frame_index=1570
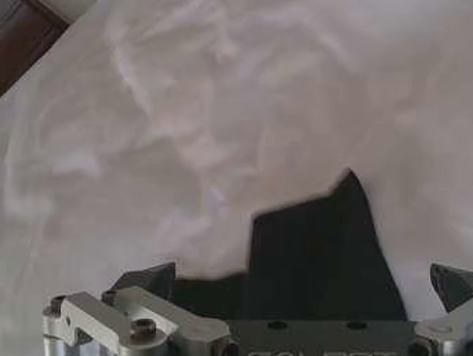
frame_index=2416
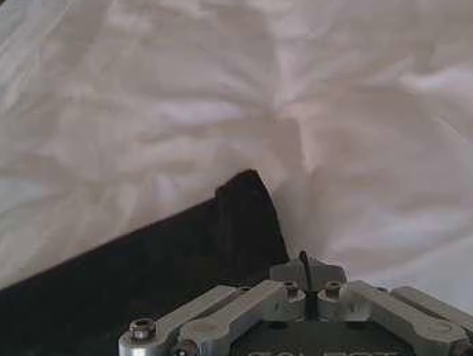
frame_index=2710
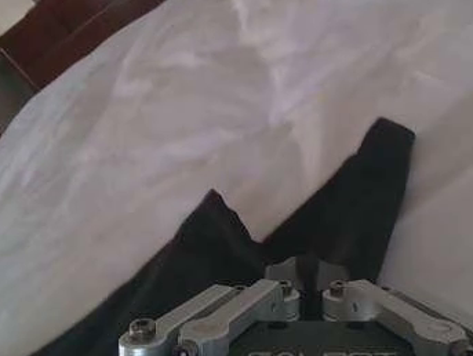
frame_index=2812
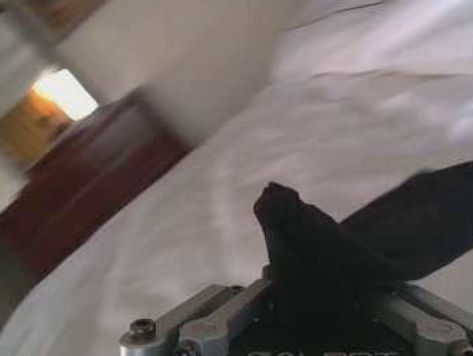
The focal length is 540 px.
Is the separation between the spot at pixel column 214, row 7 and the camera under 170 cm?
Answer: No
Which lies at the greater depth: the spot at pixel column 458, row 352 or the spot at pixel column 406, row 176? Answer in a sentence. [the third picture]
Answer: Out of the spot at pixel column 458, row 352 and the spot at pixel column 406, row 176, the one further from the camera is the spot at pixel column 406, row 176.
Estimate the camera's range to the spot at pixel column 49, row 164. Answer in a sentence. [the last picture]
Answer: The depth of the spot at pixel column 49, row 164 is 308 cm.
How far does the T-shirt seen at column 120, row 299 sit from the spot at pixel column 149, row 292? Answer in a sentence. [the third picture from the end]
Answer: Taking depth into account, the spot at pixel column 149, row 292 and the T-shirt seen at column 120, row 299 are 2 cm apart.
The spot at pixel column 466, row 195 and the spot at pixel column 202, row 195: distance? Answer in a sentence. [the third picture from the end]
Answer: The distance separating the spot at pixel column 466, row 195 and the spot at pixel column 202, row 195 is roughly 21 cm.
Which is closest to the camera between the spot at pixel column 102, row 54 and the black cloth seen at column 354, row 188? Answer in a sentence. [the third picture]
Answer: Weighing the spot at pixel column 102, row 54 against the black cloth seen at column 354, row 188 for camera distance, the nearer is the black cloth seen at column 354, row 188.
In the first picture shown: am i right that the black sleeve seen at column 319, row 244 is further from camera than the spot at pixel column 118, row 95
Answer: No
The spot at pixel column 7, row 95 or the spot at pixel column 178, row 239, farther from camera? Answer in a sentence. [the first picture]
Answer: In terms of distance to the camera, between the spot at pixel column 7, row 95 and the spot at pixel column 178, row 239 the larger belongs to the spot at pixel column 7, row 95.
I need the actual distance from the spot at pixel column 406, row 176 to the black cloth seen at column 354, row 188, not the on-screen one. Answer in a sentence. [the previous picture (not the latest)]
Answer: The distance separating the spot at pixel column 406, row 176 and the black cloth seen at column 354, row 188 is roughly 3 cm.
